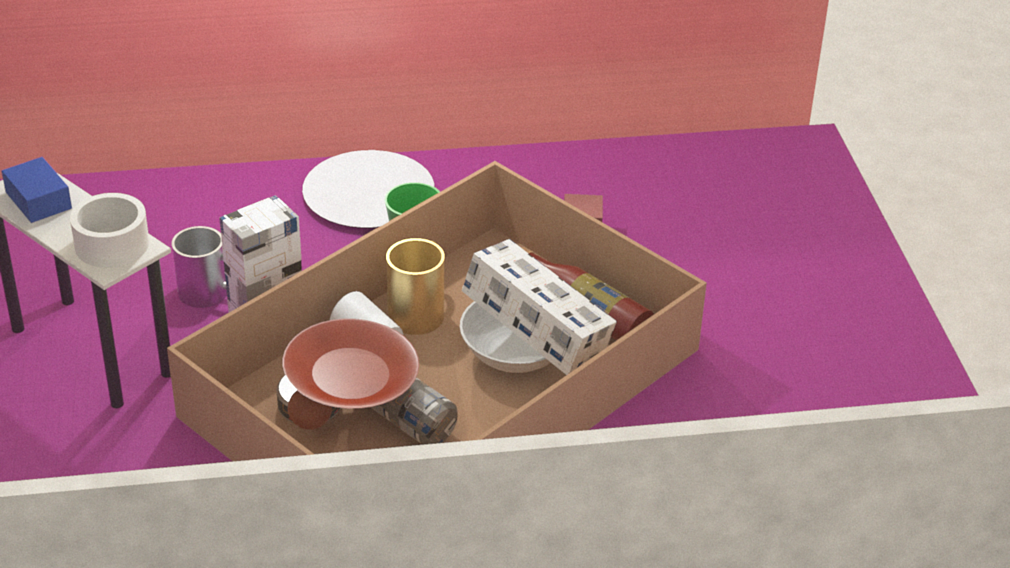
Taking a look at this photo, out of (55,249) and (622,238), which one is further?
(622,238)

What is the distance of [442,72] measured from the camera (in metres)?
2.894

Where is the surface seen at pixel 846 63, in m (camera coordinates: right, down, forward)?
(0.936, -0.604, 4.818)

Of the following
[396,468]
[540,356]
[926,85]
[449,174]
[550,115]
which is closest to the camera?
[396,468]

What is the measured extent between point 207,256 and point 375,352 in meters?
0.309

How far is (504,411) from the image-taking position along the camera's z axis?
2.340 metres

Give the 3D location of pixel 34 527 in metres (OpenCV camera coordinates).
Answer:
(-0.470, 0.243, 1.755)

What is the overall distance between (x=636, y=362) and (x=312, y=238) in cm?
57.6

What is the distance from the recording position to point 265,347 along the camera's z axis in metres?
2.384

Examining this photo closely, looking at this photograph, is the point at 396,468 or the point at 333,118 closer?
the point at 396,468

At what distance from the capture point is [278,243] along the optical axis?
7.813 ft

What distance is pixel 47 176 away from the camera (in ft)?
7.514

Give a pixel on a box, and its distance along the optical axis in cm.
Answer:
(259, 249), 236.5 cm

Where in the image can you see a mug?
(415, 285)

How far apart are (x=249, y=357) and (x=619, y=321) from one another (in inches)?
19.89

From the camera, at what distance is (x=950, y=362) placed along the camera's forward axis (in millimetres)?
2443

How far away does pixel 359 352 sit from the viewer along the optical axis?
7.562ft

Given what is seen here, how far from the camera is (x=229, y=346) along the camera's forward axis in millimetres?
2327

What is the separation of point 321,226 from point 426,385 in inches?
18.05
